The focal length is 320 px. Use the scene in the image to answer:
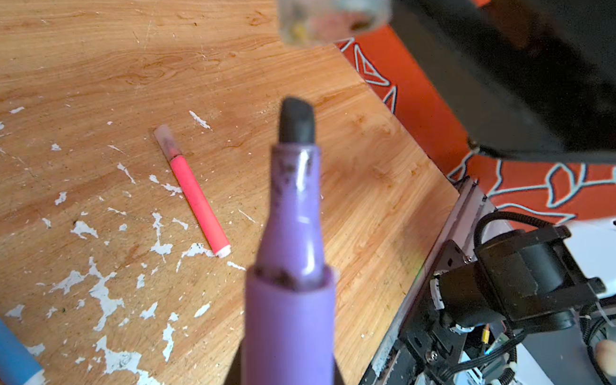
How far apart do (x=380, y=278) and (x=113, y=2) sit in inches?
17.39

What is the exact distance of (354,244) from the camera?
1.280ft

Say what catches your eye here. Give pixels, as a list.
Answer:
- purple pen (288, 341)

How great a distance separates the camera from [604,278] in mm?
308

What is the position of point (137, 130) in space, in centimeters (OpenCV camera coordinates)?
(-16.7, -5.7, 29.2)

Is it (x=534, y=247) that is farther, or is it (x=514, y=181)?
(x=514, y=181)

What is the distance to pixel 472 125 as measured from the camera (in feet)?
0.26

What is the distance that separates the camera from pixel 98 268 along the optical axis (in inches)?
8.85

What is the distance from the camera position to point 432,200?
53.8cm

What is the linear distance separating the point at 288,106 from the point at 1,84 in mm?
322

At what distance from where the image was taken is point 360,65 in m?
0.69

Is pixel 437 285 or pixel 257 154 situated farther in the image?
pixel 437 285

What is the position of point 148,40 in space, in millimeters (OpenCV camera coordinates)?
(-190, -169, 351)

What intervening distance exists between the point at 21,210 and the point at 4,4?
20.9 centimetres

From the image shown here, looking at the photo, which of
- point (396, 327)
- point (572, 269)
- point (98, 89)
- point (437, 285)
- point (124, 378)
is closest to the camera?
point (124, 378)

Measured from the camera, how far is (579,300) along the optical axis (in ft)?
1.01

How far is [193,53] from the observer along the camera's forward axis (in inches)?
15.15

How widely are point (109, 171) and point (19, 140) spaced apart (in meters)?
0.07
